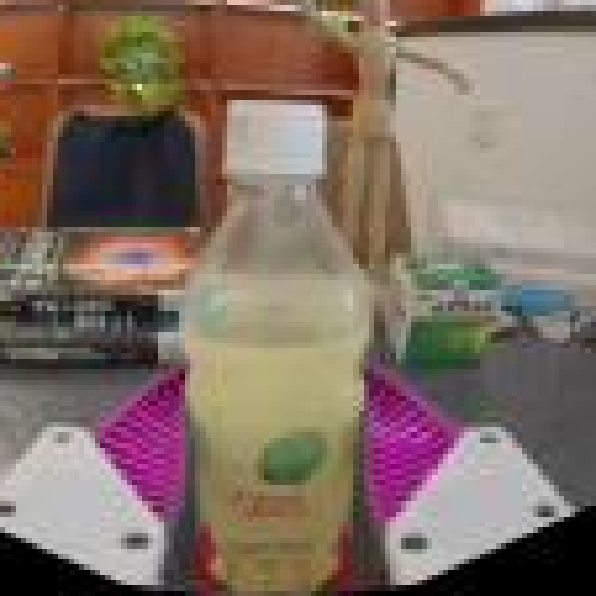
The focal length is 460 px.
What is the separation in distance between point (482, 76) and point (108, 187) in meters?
0.887

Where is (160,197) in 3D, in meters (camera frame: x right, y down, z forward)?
(-0.283, -0.199, 0.905)

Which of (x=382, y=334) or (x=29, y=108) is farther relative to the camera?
(x=29, y=108)

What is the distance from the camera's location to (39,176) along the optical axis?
2.089 metres

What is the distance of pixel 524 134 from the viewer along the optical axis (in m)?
0.848

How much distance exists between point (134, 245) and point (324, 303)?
15.49 inches

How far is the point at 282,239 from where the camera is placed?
103 millimetres

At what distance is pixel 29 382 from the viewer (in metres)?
0.305

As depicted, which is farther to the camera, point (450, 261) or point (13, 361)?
point (450, 261)

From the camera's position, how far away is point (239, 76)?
2202 mm

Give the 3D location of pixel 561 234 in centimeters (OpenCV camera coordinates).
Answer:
(32.6, -5.9, 49.9)

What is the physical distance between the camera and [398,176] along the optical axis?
1.132m

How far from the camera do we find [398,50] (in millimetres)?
378

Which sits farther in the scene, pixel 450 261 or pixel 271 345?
pixel 450 261

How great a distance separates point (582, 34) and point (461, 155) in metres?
0.456

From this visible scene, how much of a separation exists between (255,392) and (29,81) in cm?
242.7

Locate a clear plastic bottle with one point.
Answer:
[276,334]

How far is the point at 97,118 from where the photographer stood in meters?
0.878
